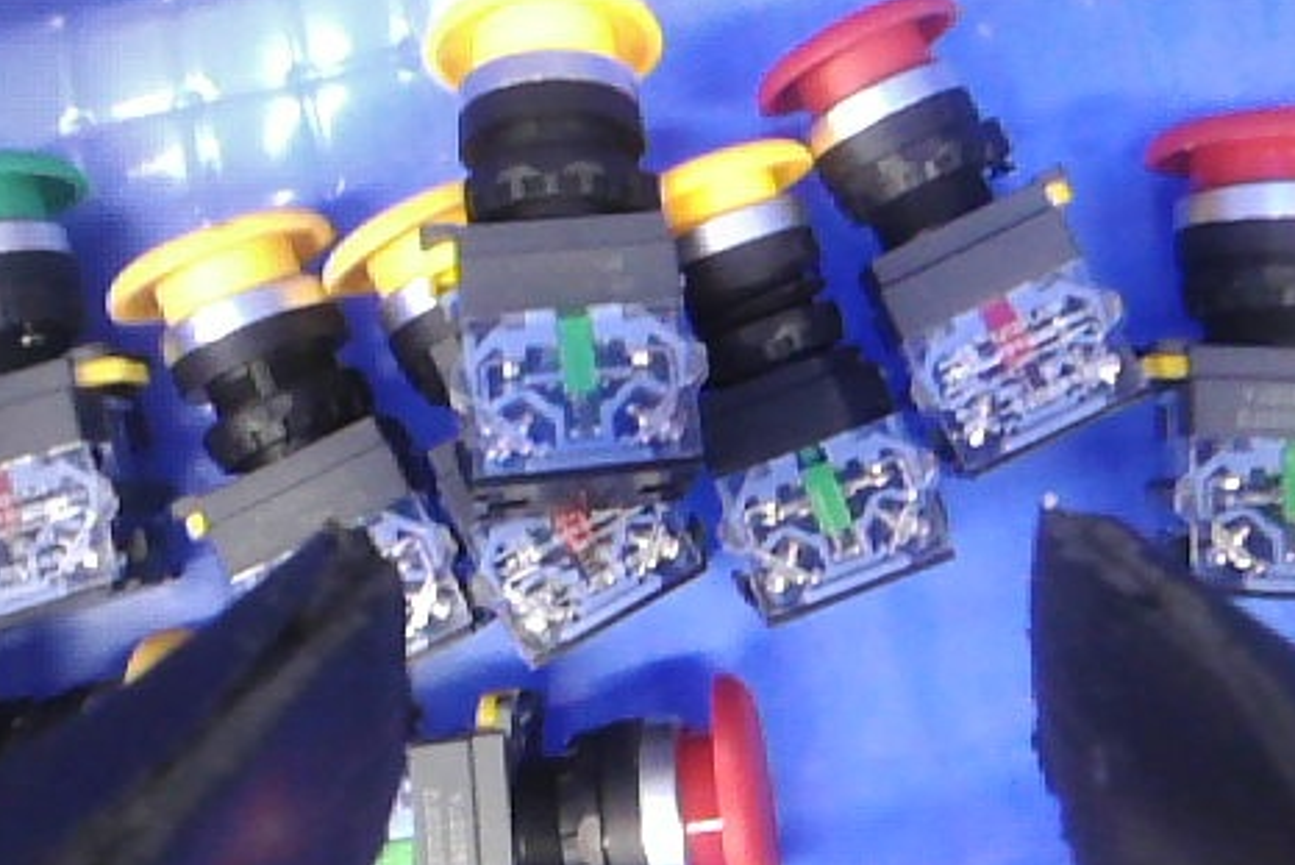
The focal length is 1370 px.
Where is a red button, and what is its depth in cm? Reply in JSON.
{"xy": [1276, 140], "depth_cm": 21.8}
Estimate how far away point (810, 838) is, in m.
0.23
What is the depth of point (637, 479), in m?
0.20
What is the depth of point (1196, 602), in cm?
9.5
